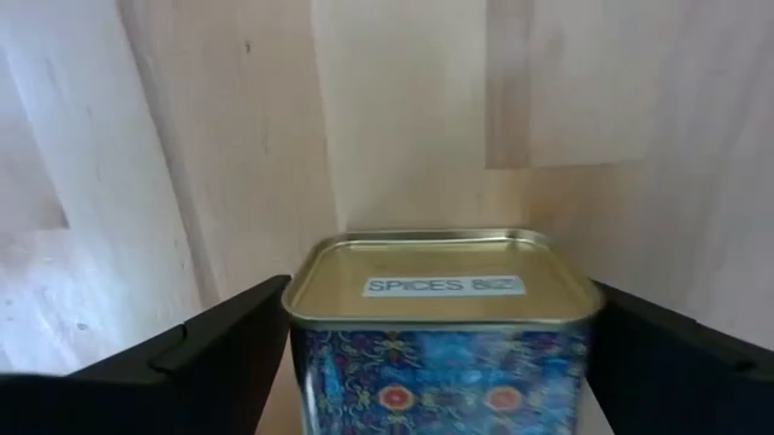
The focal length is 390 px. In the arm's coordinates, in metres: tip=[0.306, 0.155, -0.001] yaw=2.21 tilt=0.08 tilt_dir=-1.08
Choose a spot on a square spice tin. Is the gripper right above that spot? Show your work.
Square spice tin: pixel (442, 317)
Going straight down, the gripper lands at: (426, 289)
Gap right in the picture ≈ 0.002 m
Gap up in the picture ≈ 0.008 m (measured in the arm's xy plane; from this camera angle, the point appears below the landing spot)
Picture right, in the arm's axes = (cos(yaw), sin(yaw)) = (cos(2.21), sin(2.21)) = (-0.597, 0.803)
Picture up, in the arm's axes = (-sin(yaw), cos(yaw)) = (-0.803, -0.597)
Move = gap right × picture right + gap up × picture up = 0.002 × (-0.597, 0.803) + 0.008 × (-0.803, -0.597) = (-0.008, -0.003) m
Goal = tip + move = (0.306, 0.155) + (-0.008, -0.003) = (0.298, 0.152) m
Distance to move = √((-0.008)² + (-0.003)²) = 0.009 m
Lined up (within 0.02 m)? 0.009 < 0.02, so yes
